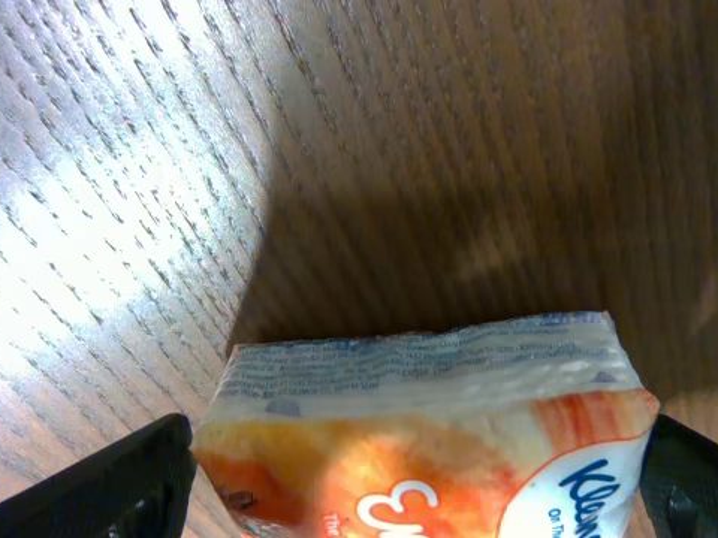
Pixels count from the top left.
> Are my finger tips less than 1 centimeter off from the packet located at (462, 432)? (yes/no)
No
